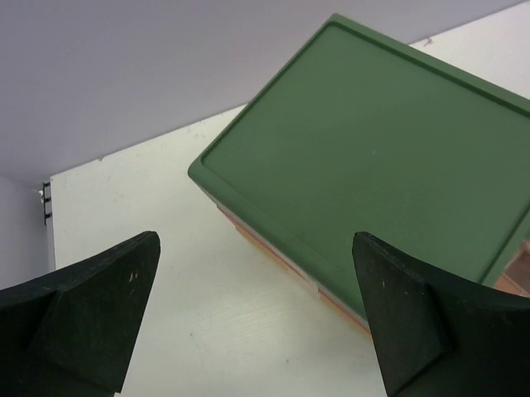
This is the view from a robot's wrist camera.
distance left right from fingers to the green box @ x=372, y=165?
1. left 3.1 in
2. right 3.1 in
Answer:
2
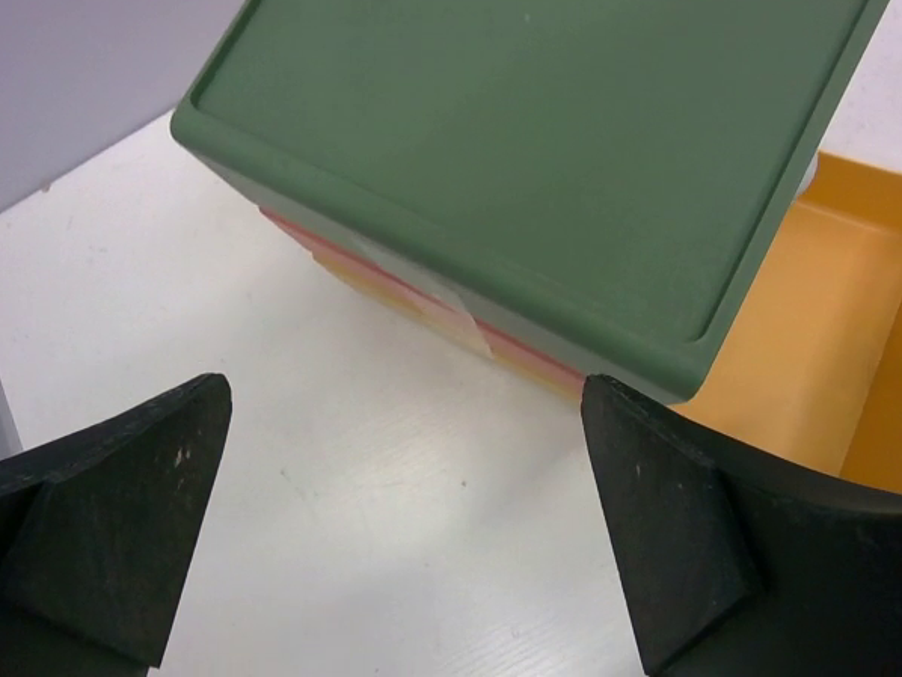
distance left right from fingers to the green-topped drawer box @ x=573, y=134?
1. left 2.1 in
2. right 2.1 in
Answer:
2
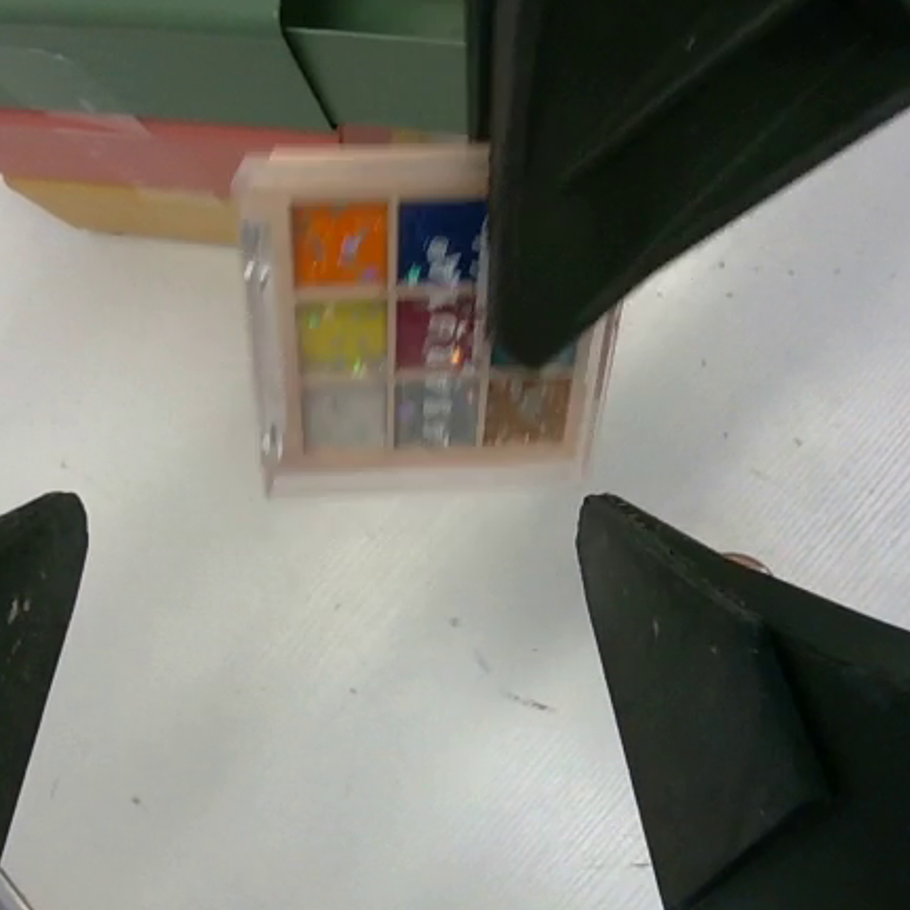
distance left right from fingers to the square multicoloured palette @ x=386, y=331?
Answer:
right 0.4 in
